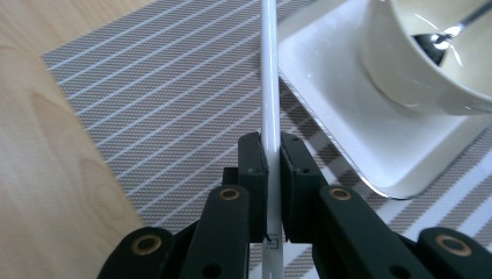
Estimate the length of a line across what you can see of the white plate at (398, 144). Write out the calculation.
Real span: about 14.9 cm
Edges: (295, 15), (446, 166)
Span in the image = sqrt((446 - 295)^2 + (166 - 15)^2) = 214 px
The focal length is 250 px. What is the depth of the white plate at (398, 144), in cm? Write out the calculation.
Depth = focal length * real span / span in the image = 250 * 14.9 / 214 = 17.4 cm
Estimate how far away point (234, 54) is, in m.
0.188
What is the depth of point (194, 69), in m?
0.181
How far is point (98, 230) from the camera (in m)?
0.150
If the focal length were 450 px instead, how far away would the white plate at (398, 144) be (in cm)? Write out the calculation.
Depth = focal length * real span / span in the image = 450 * 14.9 / 214 = 31.3 cm
